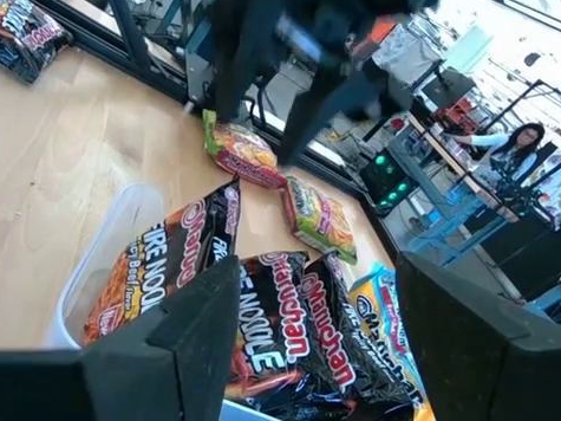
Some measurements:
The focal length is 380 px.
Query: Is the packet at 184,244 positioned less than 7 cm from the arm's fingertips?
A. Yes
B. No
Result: B.
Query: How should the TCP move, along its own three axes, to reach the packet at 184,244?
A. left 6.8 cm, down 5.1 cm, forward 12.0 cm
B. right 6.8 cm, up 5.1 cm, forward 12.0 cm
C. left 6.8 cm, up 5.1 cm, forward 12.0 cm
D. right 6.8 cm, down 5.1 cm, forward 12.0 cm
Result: A.
